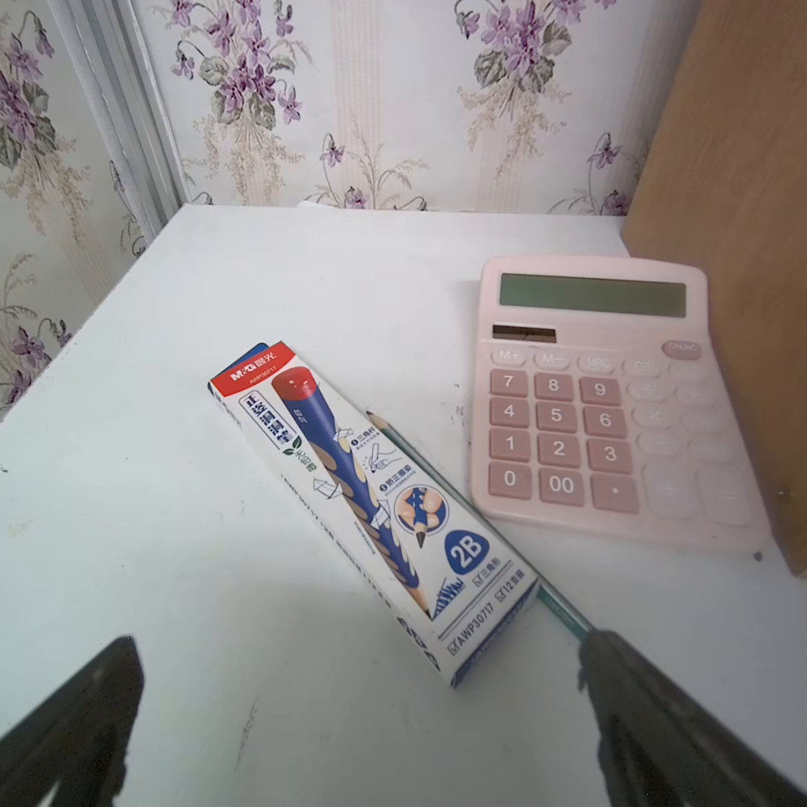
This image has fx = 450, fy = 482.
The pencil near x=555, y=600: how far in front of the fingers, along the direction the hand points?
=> 0.062 metres
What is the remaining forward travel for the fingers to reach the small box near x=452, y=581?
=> 0.063 metres
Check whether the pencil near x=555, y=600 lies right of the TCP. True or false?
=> true
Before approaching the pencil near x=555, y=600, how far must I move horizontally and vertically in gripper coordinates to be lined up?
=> right 0.074 metres, down 0.058 metres
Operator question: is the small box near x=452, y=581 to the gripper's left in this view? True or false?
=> false
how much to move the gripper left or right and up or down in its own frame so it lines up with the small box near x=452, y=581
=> right 0.033 metres, down 0.049 metres
